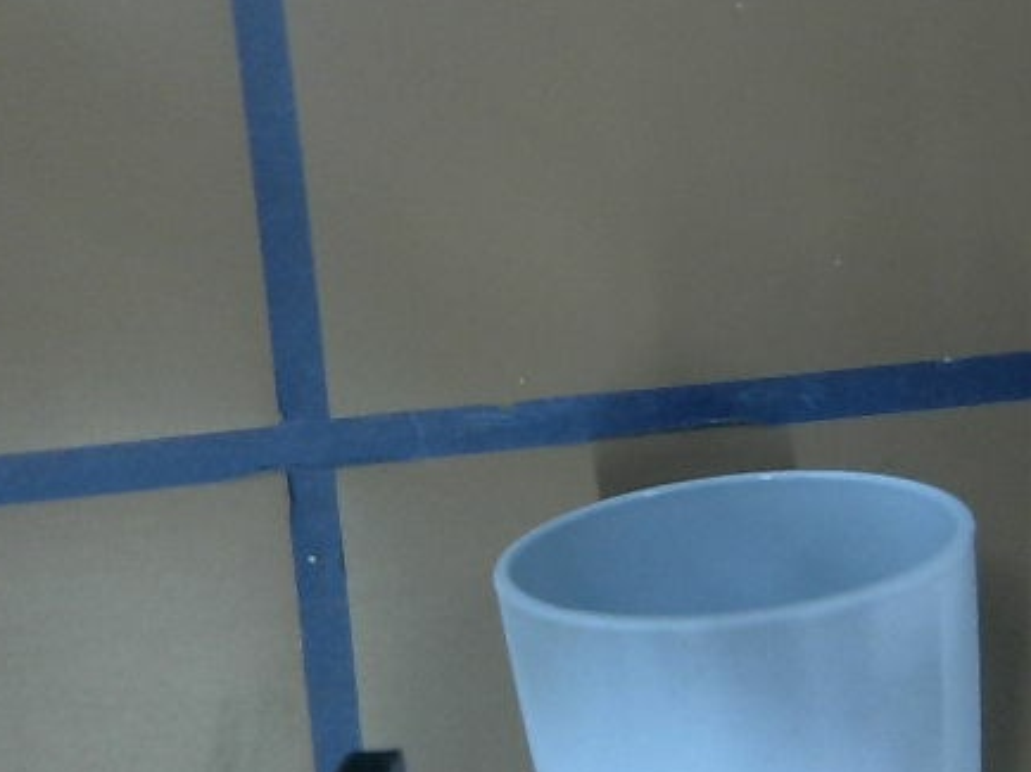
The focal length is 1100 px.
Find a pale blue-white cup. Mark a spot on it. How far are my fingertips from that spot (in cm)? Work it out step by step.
Where the fingertips would meet: pixel (740, 769), depth: about 16.0 cm
Pale blue-white cup: pixel (744, 663), depth: about 14.9 cm
Forward = object depth - fingertip depth = 14.9 - 16.0 = -1.1 cm
Right of the fingertips: about 0.0 cm
Down from the fingertips: about -1.8 cm
Straight-line distance = sqrt(forward^2 + right^2 + down^2) = sqrt((-1.1)^2 + 0.0^2 + (-1.8)^2) = 2.1 cm
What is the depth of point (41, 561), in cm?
22.1
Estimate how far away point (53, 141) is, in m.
0.217
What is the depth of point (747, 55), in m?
0.220
